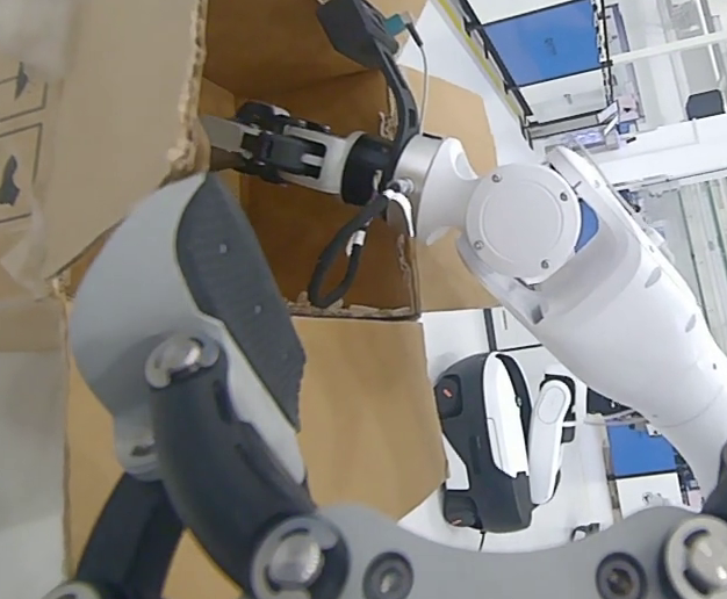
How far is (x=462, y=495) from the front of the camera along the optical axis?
95.25 inches

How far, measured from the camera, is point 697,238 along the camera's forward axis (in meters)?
6.252

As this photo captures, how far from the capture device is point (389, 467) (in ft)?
1.195

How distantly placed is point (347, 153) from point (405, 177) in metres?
0.046

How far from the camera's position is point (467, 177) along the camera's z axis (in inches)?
14.36

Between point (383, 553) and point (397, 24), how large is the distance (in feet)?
1.296

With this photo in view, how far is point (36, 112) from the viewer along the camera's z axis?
207 millimetres

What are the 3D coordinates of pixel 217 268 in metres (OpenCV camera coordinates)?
(-0.024, -0.006, 0.101)

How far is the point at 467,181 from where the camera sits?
0.352 meters

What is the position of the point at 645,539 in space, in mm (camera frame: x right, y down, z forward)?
(31, 27, 61)

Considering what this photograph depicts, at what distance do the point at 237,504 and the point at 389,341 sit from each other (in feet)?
1.065

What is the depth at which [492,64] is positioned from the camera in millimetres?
4535

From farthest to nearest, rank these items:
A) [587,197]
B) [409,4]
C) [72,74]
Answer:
[409,4], [587,197], [72,74]

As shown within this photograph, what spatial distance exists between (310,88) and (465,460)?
209.4 centimetres

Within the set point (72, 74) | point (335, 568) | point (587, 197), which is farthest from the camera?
point (587, 197)

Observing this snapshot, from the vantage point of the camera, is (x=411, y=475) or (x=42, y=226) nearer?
(x=42, y=226)

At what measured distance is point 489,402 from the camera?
2.338 meters

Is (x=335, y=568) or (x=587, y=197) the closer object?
(x=335, y=568)

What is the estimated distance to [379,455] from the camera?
357mm

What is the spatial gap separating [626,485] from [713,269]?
9.133ft

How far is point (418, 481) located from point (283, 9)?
349mm

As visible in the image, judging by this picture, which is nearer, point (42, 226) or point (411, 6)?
point (42, 226)

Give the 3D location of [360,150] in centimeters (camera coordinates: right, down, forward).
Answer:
(-0.3, -10.3, 38.9)
